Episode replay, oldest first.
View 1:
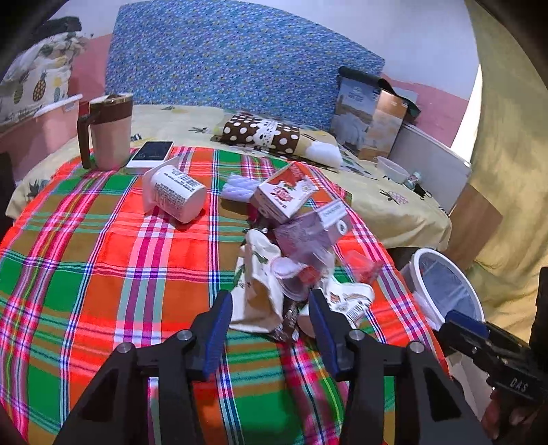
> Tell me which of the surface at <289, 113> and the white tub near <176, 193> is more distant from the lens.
When the surface at <289, 113> and the white tub near <176, 193> are compared by camera distance, the farther is the surface at <289, 113>.
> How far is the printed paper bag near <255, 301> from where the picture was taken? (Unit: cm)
Relative to the camera, the printed paper bag near <255, 301> sits at a depth of 14.8 cm.
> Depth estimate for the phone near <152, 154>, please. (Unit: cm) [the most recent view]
The camera is separated from the phone near <152, 154> by 33.1 cm.
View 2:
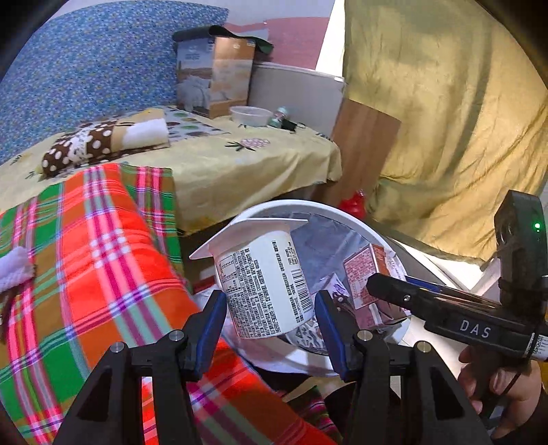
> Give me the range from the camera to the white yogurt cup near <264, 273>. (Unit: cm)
The distance from the camera to the white yogurt cup near <264, 273> is 11.0 cm.
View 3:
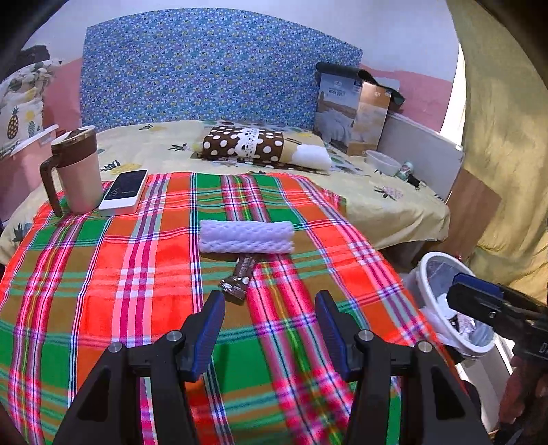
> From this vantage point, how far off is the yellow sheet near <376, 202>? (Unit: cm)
Looking through the camera, the yellow sheet near <376, 202> is about 66.9 cm away.
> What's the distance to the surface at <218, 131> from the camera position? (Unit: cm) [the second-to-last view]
From where the picture was taken, the surface at <218, 131> is about 79.9 cm away.
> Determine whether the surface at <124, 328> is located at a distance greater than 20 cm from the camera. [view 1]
nope
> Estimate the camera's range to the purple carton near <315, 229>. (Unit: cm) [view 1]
The purple carton near <315, 229> has a depth from the camera of 19.4 cm.
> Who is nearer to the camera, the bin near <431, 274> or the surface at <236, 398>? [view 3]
Of the two, the bin near <431, 274> and the surface at <236, 398>, the one nearest the camera is the surface at <236, 398>.
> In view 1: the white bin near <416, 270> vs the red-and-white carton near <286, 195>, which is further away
Out of the white bin near <416, 270> and the red-and-white carton near <286, 195>, the one further from the camera is the white bin.
